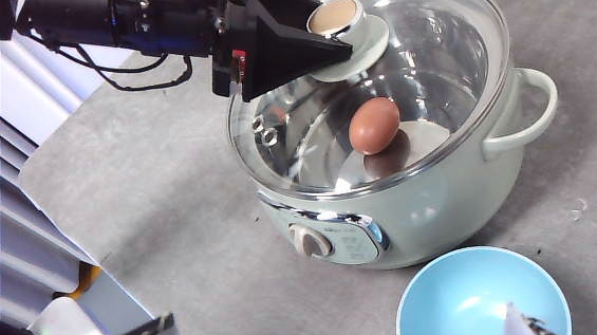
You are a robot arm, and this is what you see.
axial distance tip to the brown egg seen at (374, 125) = 31.7 cm
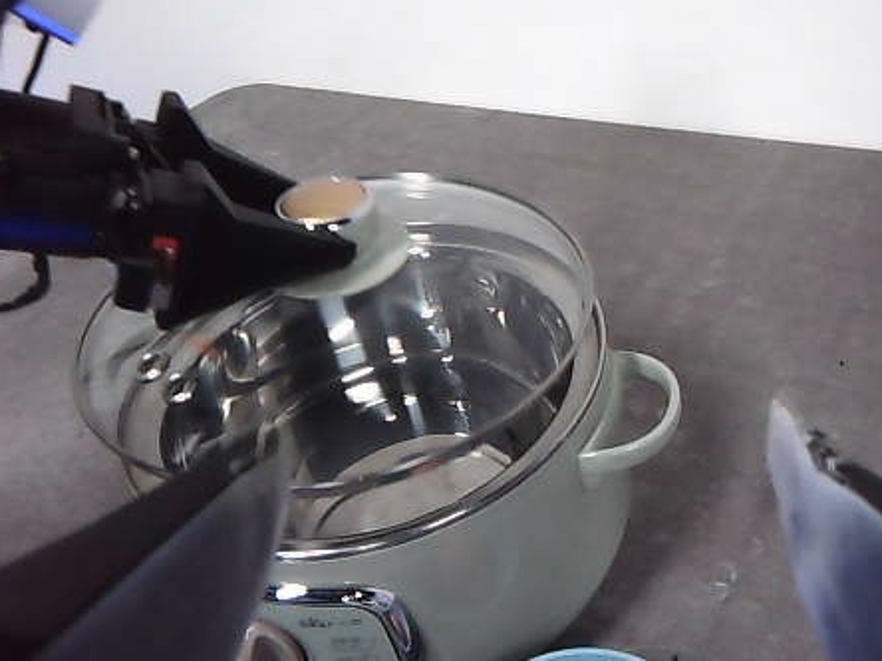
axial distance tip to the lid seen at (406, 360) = 35.0 cm
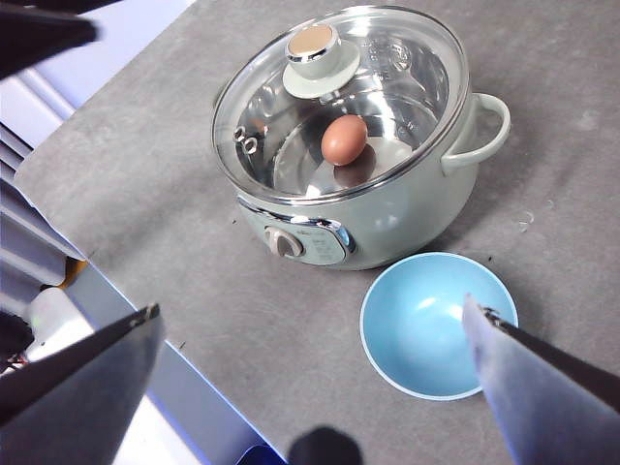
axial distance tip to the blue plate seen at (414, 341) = 20.8 cm
